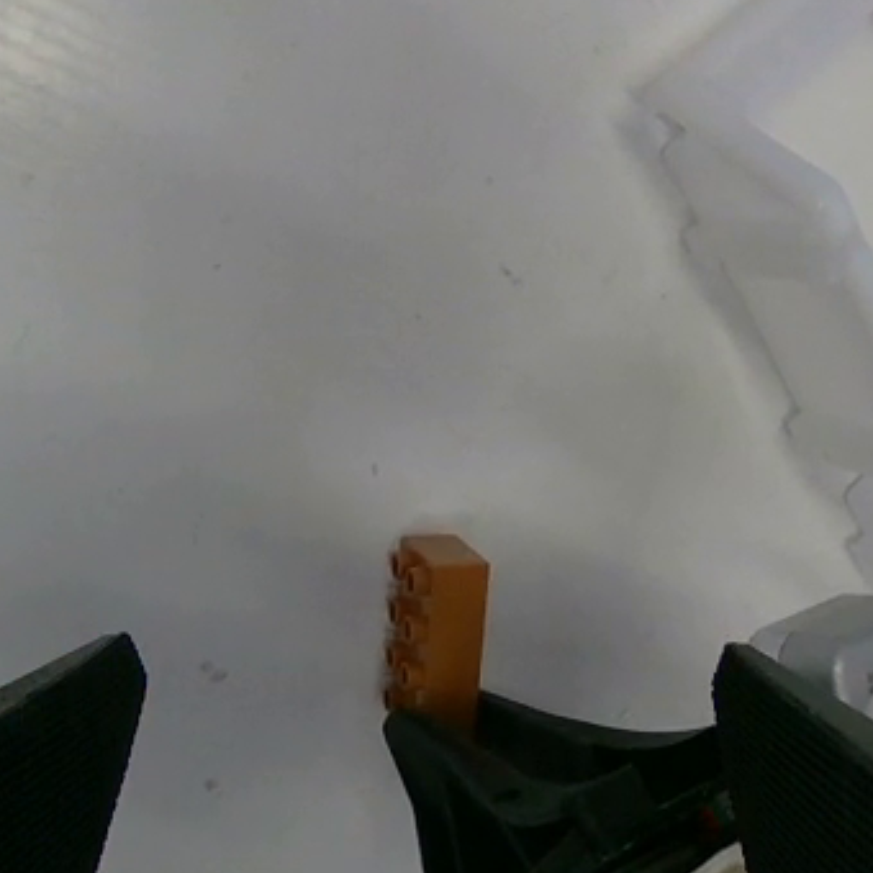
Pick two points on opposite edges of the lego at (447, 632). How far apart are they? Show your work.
Real size ≈ 3.2 cm
Edge pixels: (389, 629), (484, 634)
Size in pixels = √((484 − 389)² + (634 − 629)²) = 95 px
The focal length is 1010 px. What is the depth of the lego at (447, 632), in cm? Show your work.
Depth = focal length × real size ÷ size in pixels = 1010 × 3.2 ÷ 95 = 34.0 cm
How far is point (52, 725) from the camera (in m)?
0.118
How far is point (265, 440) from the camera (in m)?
0.309
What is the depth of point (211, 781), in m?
0.333
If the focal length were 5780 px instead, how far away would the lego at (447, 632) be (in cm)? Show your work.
Depth = focal length × real size ÷ size in pixels = 5780 × 3.2 ÷ 95 = 194.7 cm
